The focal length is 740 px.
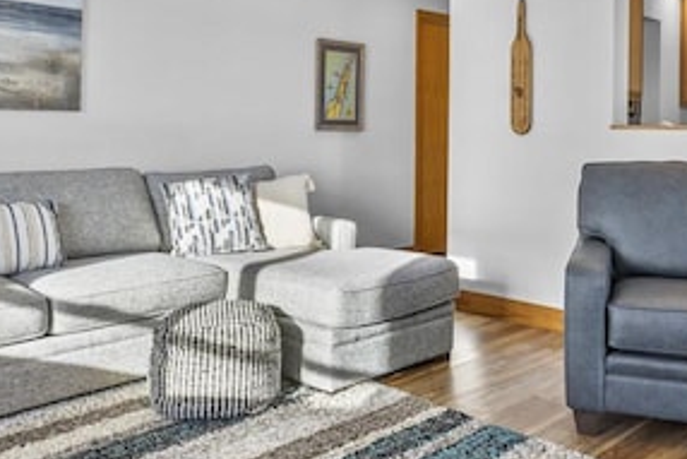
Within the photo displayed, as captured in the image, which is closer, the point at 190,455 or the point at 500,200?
the point at 190,455

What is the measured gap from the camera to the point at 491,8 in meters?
4.08

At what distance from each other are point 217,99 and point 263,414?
222cm

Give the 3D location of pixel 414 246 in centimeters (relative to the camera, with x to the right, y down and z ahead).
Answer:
(58, 11, 602)

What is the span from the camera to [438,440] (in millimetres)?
2625

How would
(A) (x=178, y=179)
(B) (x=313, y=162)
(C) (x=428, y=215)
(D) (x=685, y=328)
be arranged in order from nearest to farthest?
(D) (x=685, y=328) < (A) (x=178, y=179) < (B) (x=313, y=162) < (C) (x=428, y=215)

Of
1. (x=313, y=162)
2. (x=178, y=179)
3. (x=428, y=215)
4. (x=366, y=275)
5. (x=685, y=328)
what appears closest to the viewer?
(x=685, y=328)

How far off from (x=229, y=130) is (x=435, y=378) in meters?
2.08

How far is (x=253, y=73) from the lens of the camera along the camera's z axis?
4.60m

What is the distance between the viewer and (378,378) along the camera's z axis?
3.25 metres

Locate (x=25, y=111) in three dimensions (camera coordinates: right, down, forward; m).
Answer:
(-1.58, -0.60, 3.69)

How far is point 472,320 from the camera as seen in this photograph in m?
4.26

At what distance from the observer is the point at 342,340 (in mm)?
3047

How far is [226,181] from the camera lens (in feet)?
12.5

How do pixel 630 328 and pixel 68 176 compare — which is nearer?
pixel 630 328

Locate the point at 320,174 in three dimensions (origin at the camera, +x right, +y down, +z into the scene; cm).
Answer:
(-15, -40, 511)

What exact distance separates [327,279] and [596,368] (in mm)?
1098

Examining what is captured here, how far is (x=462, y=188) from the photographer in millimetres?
4346

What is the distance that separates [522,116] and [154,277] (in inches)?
83.8

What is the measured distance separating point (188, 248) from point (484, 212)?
1.70 metres

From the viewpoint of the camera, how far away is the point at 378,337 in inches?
125

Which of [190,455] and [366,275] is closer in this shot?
[190,455]

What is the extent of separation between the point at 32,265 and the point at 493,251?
2.42 meters
